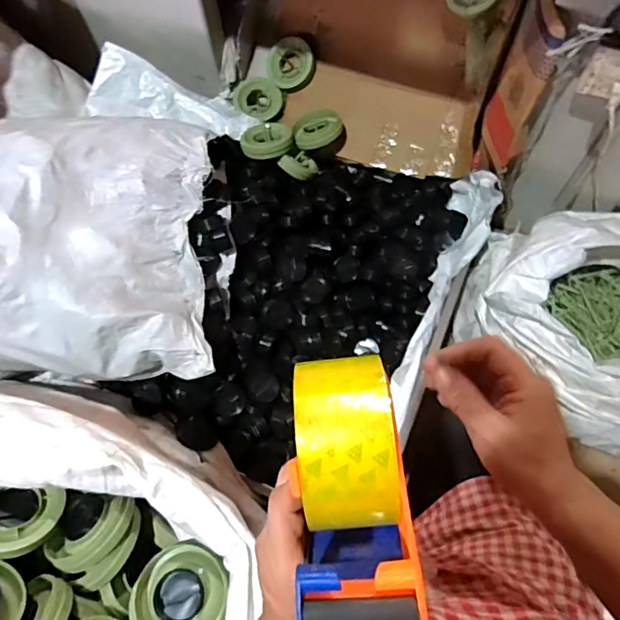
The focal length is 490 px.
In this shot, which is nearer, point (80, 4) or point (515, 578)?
point (515, 578)

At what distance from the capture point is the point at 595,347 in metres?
1.044

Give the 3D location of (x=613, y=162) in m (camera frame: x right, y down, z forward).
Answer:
(0.609, -0.297, 0.986)

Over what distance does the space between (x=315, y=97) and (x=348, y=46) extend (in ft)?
0.520

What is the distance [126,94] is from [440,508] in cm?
121.8

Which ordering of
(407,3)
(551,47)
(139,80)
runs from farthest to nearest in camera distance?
(139,80) → (407,3) → (551,47)

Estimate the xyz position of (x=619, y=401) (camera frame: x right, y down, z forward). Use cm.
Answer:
(59.7, 17.7, 94.7)

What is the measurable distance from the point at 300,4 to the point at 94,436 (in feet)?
3.953

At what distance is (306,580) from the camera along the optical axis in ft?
0.724

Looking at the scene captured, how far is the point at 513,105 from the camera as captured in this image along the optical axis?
986 millimetres

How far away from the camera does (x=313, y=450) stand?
0.255 m

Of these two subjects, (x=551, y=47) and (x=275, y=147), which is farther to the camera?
(x=275, y=147)

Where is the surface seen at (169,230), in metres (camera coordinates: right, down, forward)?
(-0.281, -0.159, 0.985)

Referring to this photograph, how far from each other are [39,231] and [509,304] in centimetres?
89.6

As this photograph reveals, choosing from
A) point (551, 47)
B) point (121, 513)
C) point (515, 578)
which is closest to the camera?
point (515, 578)

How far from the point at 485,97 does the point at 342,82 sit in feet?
1.174

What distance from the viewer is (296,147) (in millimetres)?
1263

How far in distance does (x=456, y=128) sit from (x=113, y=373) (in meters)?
0.978

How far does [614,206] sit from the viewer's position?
1064mm

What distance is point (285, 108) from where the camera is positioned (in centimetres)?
133.2

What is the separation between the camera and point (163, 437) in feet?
3.166

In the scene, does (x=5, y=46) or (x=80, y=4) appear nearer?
(x=5, y=46)

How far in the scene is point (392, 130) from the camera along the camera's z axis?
127.1 cm
